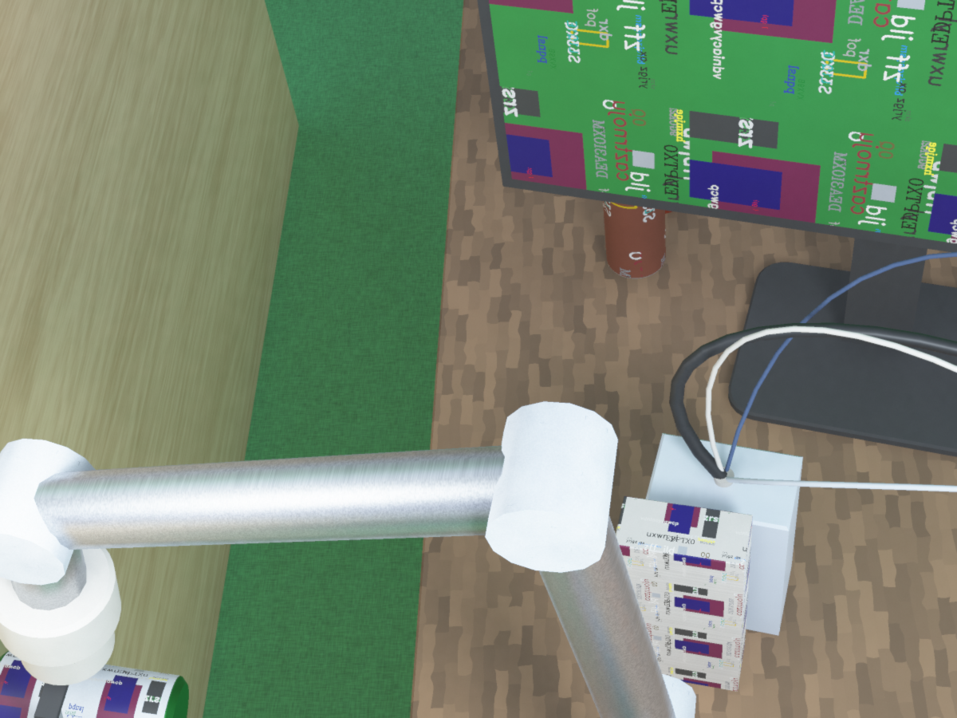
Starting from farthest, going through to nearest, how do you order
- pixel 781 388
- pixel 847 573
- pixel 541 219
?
pixel 541 219 > pixel 781 388 > pixel 847 573

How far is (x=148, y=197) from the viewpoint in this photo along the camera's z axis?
1.683 m

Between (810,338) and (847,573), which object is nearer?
(847,573)

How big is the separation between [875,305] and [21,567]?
73.0cm

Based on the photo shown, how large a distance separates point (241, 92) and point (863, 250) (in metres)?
1.121

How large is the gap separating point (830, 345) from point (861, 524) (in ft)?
0.559

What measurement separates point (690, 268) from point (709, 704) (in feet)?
1.373

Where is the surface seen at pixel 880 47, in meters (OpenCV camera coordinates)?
(0.268, -0.208, 1.023)

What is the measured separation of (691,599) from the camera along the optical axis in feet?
3.364

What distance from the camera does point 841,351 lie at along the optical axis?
1.283 metres

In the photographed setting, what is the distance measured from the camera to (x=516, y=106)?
1170mm

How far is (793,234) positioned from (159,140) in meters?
0.742

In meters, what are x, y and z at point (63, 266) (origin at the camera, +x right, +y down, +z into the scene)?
(-0.388, -0.086, 1.430)

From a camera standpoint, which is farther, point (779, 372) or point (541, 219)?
point (541, 219)

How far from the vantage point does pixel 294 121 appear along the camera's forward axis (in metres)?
2.399

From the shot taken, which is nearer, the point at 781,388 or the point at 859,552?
the point at 859,552

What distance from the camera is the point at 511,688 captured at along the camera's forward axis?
3.738ft

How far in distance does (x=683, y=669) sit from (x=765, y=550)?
4.83 inches

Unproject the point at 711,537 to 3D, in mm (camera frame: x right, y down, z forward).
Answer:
(151, 115, 989)

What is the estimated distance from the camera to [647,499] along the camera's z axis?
1.011 metres

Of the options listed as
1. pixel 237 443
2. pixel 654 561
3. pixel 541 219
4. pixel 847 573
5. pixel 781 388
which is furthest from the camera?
pixel 237 443

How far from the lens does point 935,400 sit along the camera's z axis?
4.078 feet

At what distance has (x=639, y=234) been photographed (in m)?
1.317
